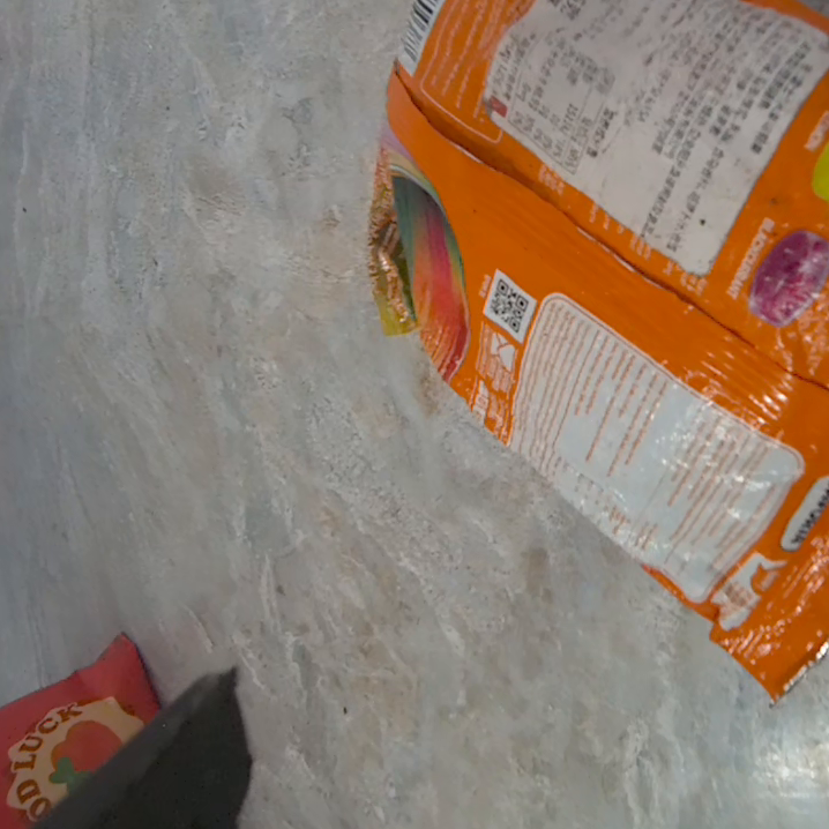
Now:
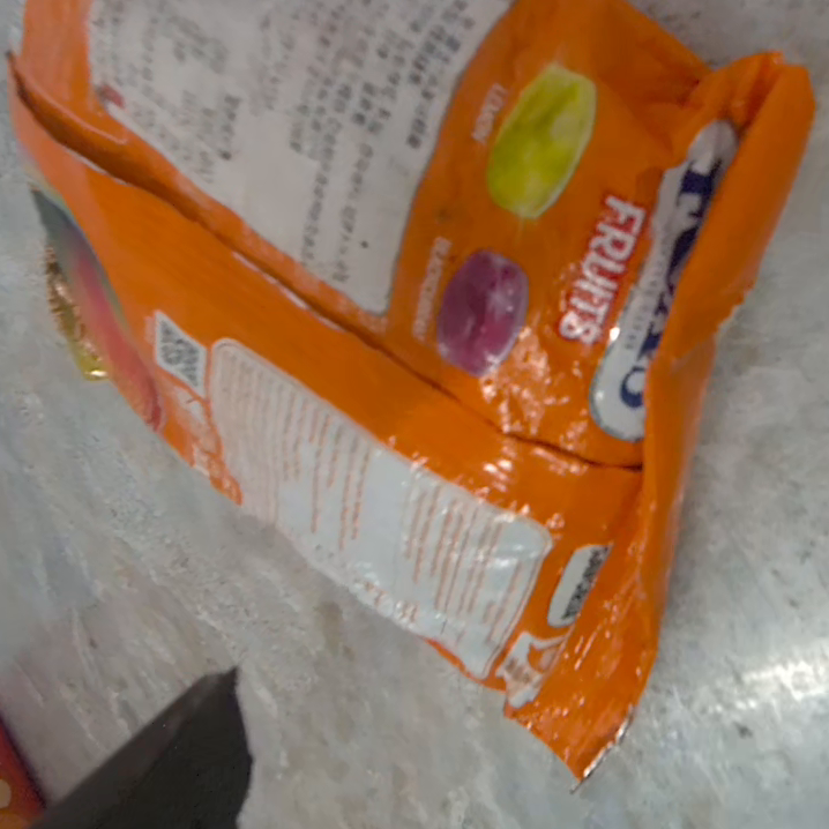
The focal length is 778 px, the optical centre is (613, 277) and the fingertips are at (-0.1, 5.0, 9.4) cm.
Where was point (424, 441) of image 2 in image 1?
[715, 378]
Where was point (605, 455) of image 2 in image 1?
out of view
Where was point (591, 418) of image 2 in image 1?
out of view
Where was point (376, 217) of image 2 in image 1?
[717, 201]
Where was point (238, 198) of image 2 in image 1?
[594, 185]
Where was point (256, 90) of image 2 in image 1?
[632, 107]
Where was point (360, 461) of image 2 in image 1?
[655, 394]
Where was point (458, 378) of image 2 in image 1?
[758, 327]
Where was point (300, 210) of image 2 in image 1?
[650, 195]
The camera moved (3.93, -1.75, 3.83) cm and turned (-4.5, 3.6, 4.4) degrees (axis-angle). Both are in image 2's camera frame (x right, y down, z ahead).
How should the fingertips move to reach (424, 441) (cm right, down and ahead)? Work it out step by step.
Match in image 1: (715, 378)
Lens distortion: small
With the camera's turn undone = (715, 378) rotated by (4.5, -3.6, -4.4) degrees = (670, 310)
Shift in x = 670 − 424 = 246 px
Pixels from centre = 670 − 613 = 57 px
Depth = (focal length × move right − pixels from centre × move ahead) / shift = (778 × 3.93 − 57 × 3.83) / 246 = (3057.54 − 218.31) / 246 = 2839.23 / 246 = 11.5 cm
Right of the camera = (x − centre x) × depth / focal length = (424 − 613) × 11.5 / 778 = -2.8 cm
Down from the camera = (y − centre y) × depth / focal length = (441 − 277) × 11.5 / 778 = 2.4 cm
Offset = (right, down, depth) − fingertips = (-2.8, 2.4, 11.5) − (-0.1, 5.0, 9.4) = (-2.7, -2.6, 2.1) cm
Is that point where the fingertips would close? no
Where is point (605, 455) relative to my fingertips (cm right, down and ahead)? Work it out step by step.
Match in image 1: out of view, so can't triangulate
Depth by eye ≈ 11.0 cm
Right of the camera = (x − centre x) × depth / focal length = (605 − 613) × 11.0 / 778 = -0.1 cm
Down from the camera = (y − centre y) × depth / focal length = (455 − 277) × 11.0 / 778 = 2.5 cm
Offset = (right, down, depth) − fingertips = (-0.1, 2.5, 11.0) − (-0.1, 5.0, 9.4) = (0.0, -2.5, 1.6) cm
Is that point where the fingertips would close? no
